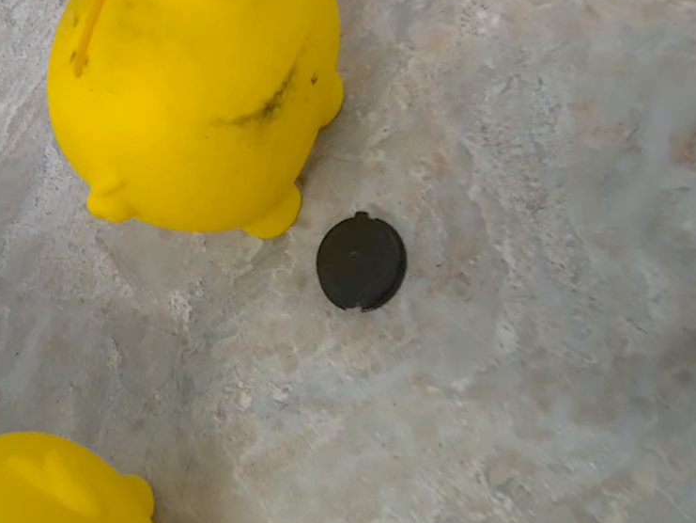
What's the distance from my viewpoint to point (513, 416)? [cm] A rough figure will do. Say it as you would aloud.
Twenty-two centimetres
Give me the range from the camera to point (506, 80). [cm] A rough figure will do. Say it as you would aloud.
Twenty-five centimetres
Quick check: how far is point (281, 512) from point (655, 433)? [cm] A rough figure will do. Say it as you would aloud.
Thirteen centimetres
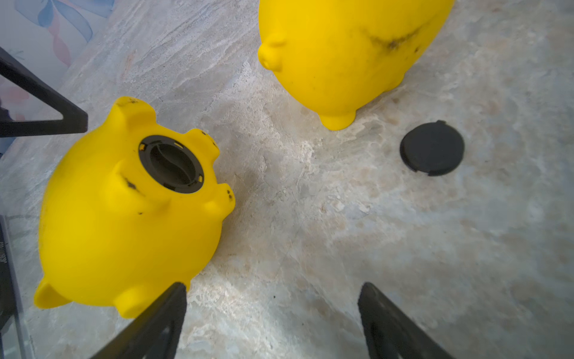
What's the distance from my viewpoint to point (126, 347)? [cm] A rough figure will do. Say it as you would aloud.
Six centimetres
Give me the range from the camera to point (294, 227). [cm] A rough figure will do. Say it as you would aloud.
Sixteen centimetres
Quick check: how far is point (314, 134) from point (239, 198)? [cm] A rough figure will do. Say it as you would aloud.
Eight centimetres
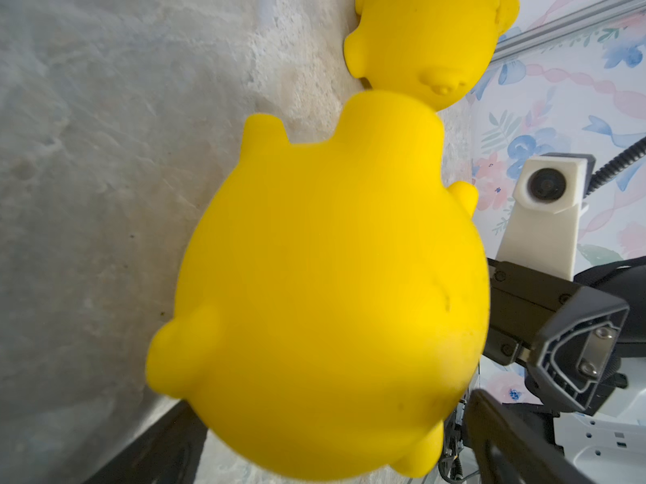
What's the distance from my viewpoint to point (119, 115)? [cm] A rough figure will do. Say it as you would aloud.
Ten centimetres
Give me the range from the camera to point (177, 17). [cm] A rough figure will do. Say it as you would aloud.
Eleven centimetres
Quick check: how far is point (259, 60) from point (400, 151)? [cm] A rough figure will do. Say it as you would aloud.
Eleven centimetres
